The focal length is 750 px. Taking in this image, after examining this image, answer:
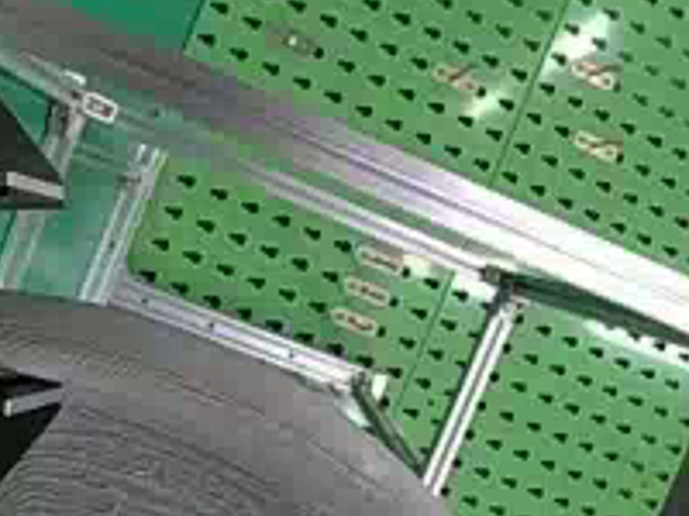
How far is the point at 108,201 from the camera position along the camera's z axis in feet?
3.306

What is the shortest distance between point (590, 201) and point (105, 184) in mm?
731

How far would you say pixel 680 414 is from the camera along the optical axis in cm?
122.1

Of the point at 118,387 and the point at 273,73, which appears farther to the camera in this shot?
the point at 273,73

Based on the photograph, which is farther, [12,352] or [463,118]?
[463,118]

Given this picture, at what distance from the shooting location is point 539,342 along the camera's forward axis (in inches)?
46.46

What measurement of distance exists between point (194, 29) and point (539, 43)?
52.0 cm

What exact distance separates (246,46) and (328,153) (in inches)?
34.09

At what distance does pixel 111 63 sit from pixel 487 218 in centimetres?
15.1

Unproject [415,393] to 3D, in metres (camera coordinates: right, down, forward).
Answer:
(0.111, 0.214, 1.157)

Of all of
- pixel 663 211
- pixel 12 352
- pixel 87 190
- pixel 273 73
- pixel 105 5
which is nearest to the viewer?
pixel 12 352

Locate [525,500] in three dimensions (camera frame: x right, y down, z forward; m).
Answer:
(0.296, 0.397, 1.193)

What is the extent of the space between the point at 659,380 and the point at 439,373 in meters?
0.378

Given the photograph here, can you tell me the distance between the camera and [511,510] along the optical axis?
119.0 cm

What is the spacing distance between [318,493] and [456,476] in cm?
106.2

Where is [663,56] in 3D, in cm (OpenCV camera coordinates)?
(50.7, -32.0, 118.1)

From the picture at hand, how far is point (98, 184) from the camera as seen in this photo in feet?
3.050

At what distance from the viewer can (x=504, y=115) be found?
1151 mm

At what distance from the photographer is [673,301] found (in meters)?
0.307

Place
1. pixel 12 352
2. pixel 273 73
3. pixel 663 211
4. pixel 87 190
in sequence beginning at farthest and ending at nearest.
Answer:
pixel 663 211 > pixel 273 73 > pixel 87 190 > pixel 12 352

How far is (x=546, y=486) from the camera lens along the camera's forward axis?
1.196 m

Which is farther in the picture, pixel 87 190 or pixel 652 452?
pixel 652 452

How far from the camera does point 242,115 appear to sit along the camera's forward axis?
0.276 meters
